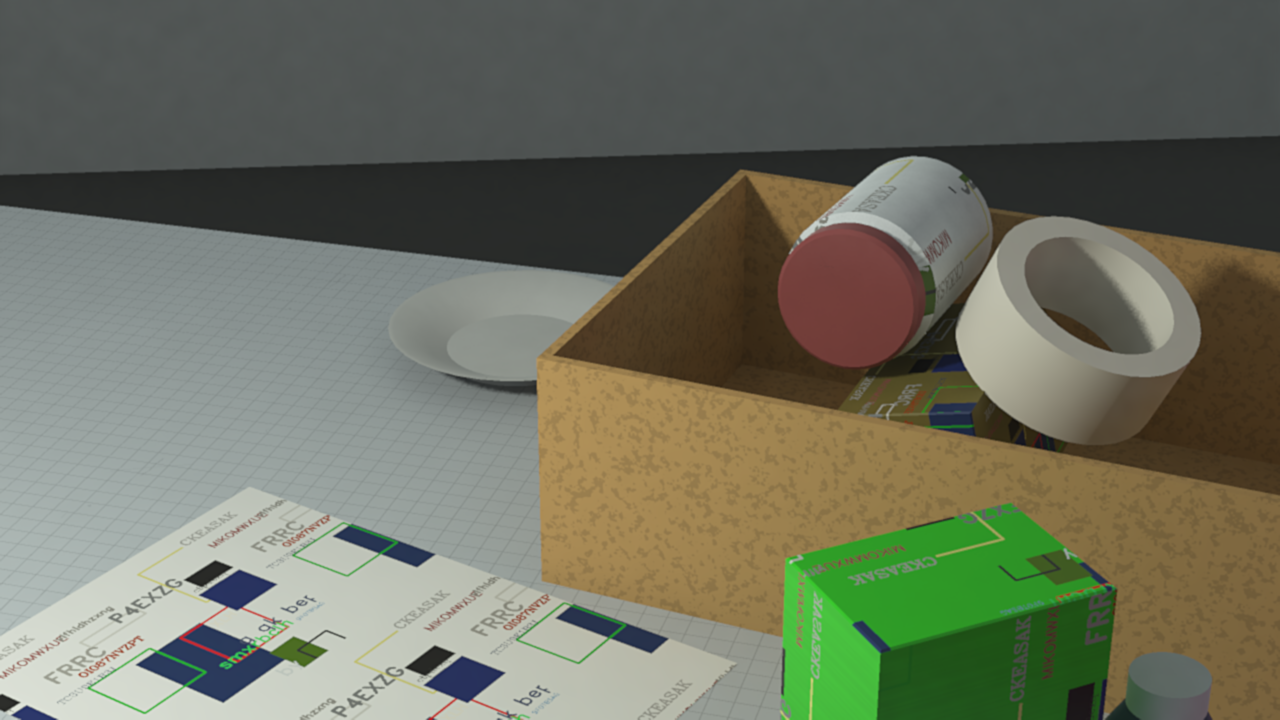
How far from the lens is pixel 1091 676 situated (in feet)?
2.550

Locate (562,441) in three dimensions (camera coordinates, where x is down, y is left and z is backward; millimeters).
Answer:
(38, 36, -1032)

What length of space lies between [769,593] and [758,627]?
20mm

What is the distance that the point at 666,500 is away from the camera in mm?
1022

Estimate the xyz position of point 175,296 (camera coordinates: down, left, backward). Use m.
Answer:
(-0.039, 0.287, -1.370)

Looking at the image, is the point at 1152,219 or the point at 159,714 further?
the point at 1152,219

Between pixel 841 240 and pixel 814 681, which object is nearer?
pixel 814 681

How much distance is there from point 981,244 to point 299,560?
37.7cm

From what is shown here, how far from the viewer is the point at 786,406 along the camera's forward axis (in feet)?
3.199

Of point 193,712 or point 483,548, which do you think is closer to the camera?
point 193,712

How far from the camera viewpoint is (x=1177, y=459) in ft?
3.854

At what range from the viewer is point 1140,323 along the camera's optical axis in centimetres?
106.9

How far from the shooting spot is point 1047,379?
1.011 metres

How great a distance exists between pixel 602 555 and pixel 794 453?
12.0 centimetres

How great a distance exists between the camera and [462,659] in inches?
39.78

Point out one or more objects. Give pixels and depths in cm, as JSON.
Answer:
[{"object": "jar", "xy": [884, 263], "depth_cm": 104.2}]

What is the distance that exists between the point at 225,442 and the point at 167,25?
2.362 m

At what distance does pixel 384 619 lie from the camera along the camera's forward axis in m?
1.041
